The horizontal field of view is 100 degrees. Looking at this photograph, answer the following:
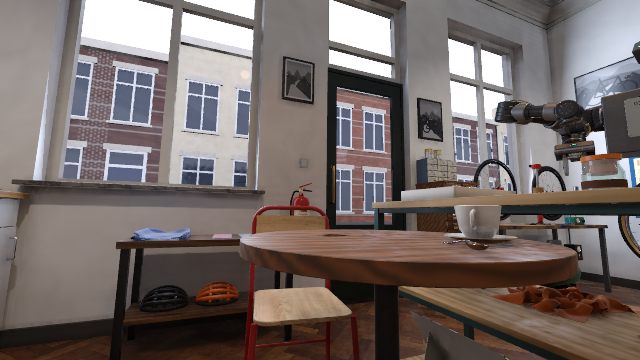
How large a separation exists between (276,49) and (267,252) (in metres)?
2.409

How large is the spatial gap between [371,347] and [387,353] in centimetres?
123.3

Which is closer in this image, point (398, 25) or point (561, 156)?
point (561, 156)

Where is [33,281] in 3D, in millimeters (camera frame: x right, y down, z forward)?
(-1760, 623, 1673)

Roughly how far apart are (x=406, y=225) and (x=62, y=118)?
3025mm

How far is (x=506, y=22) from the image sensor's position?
3.760 metres

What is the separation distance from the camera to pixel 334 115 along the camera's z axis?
2.696 metres

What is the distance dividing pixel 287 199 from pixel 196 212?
713mm

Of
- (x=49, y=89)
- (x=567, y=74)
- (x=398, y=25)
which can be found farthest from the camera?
(x=567, y=74)

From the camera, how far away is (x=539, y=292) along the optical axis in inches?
37.33

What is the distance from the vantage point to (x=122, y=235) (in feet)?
6.122

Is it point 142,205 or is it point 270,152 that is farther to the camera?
point 270,152

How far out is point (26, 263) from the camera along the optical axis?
167.0cm

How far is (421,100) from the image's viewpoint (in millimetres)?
2992

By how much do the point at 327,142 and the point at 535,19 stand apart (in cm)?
390.4

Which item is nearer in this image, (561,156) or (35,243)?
(561,156)

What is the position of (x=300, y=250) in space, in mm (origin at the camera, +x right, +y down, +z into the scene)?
(-29, 106, 411)

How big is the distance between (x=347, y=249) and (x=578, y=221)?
12.052 feet

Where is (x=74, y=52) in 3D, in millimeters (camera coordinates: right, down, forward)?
(-1790, -930, 1986)

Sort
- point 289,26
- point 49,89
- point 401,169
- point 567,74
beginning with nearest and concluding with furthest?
point 49,89
point 289,26
point 401,169
point 567,74

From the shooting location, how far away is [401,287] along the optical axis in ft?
3.773

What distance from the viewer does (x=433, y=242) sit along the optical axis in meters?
0.560

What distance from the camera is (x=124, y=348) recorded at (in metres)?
1.598
